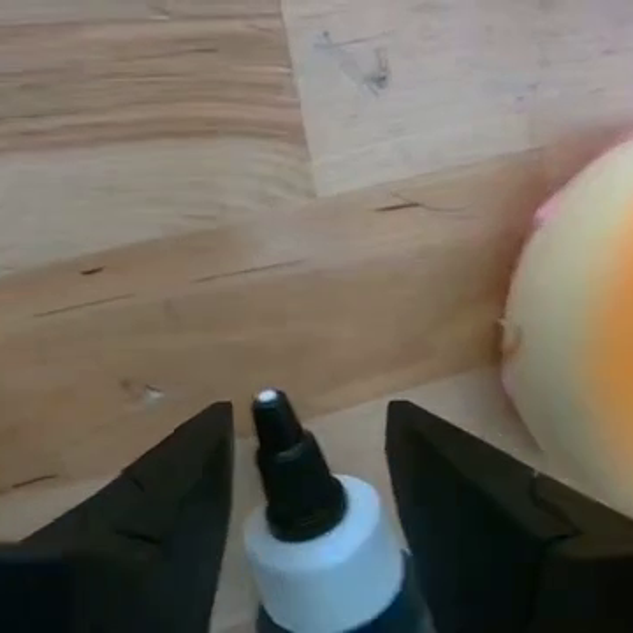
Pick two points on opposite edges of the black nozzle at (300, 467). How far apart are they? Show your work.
Physical size ≈ 2.4 cm
Edge pixels: (289, 401), (312, 539)
Size in pixels = √((312 - 289)² + (539 - 401)²) = 140 px
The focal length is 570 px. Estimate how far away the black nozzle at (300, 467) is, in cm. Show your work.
Depth = focal length · physical size / size in pixels = 570 · 2.4 / 140 = 9.8 cm
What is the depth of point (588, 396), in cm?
9.7
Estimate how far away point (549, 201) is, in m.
0.12
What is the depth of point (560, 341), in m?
0.10
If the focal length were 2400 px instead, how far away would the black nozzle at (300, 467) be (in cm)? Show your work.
Depth = focal length · physical size / size in pixels = 2400 · 2.4 / 140 = 41.1 cm
